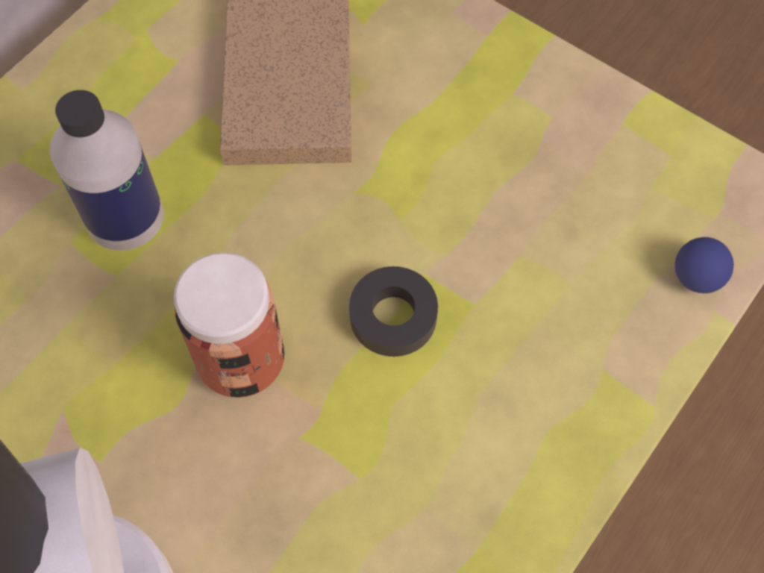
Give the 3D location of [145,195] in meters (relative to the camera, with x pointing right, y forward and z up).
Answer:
(-0.176, 0.778, 0.068)

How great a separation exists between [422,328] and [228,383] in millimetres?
146

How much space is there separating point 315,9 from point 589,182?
27.5cm

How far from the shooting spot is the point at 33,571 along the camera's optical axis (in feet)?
1.64

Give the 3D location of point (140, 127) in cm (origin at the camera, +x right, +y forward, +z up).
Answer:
(-20.0, 86.9, 13.2)

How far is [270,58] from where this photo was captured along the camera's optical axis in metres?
0.87

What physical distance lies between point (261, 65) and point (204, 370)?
28.0 cm

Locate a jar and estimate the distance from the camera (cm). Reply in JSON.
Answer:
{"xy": [230, 324], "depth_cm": 66.7}

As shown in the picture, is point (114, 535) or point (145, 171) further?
point (145, 171)

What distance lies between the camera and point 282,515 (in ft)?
2.39

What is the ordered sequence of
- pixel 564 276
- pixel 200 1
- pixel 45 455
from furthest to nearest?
pixel 200 1, pixel 564 276, pixel 45 455

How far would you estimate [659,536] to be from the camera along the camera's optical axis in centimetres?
157.0

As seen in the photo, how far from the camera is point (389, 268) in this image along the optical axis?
0.79 m

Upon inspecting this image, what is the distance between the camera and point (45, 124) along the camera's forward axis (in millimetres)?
870

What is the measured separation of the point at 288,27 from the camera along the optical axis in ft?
2.90

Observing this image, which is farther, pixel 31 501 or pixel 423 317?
pixel 423 317

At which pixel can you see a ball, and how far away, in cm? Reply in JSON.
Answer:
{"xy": [704, 265], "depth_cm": 76.9}

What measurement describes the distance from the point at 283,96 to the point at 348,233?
129 mm

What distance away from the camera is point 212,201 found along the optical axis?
83.8 centimetres
